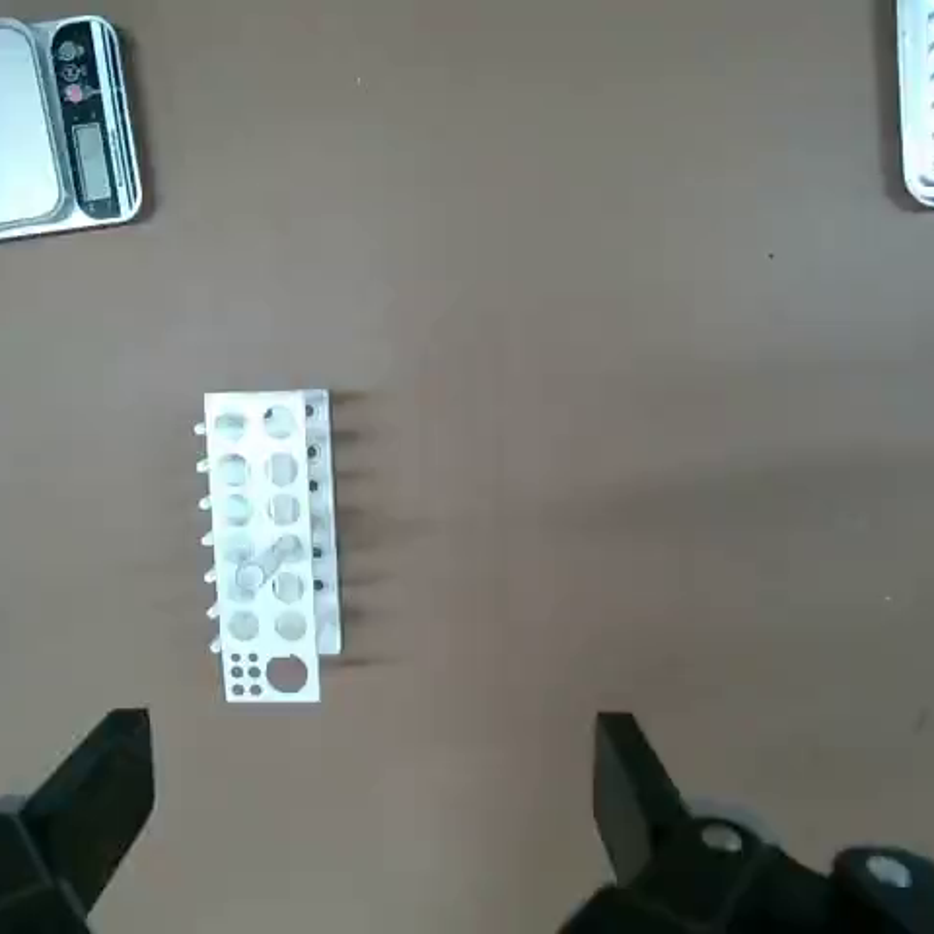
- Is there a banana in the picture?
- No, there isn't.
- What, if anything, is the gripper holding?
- Nothing.
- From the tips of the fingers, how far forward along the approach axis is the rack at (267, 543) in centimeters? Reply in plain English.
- 37.3 centimetres in the pointing direction.
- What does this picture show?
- A brown surface seen from above, with a white holed rack holding a clear tube, a digital scale at the upper left, part of a white object at the upper right, and dark gripper fingers at the bottom.
